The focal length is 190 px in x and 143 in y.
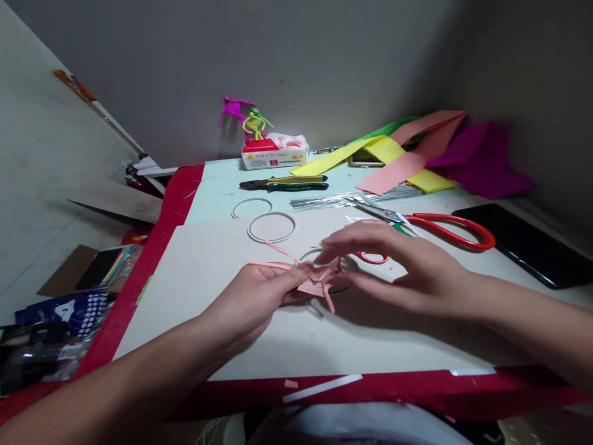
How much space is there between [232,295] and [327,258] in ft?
0.31

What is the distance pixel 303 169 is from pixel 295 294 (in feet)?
1.29

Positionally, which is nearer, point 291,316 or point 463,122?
point 291,316

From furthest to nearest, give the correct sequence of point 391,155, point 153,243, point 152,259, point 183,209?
1. point 391,155
2. point 183,209
3. point 153,243
4. point 152,259

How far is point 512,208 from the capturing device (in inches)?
12.93

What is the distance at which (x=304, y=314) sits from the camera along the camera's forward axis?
23.1 cm

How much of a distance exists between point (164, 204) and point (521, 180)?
0.71m

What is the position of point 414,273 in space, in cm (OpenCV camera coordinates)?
(8.3, 4.8, 14.1)

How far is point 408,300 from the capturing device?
150mm

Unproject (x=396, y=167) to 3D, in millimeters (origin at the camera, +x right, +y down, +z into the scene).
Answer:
(222, -162, 442)

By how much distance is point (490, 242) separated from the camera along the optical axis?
27.6 cm

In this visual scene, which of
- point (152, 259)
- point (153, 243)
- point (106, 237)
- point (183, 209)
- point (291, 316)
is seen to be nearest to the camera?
point (291, 316)

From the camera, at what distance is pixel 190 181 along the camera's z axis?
1.649ft

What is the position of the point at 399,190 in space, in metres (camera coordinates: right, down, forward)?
(0.203, -0.083, 0.394)

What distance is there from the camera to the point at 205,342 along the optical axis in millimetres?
141

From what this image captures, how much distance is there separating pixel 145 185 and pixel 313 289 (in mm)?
1801

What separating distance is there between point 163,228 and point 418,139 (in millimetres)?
656

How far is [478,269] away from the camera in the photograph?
10.15 inches

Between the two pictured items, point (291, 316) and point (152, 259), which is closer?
point (291, 316)

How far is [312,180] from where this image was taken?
44.1cm

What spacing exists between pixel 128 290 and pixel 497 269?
51.2 cm

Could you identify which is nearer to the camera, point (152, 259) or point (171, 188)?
point (152, 259)

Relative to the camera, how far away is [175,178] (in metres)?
0.54
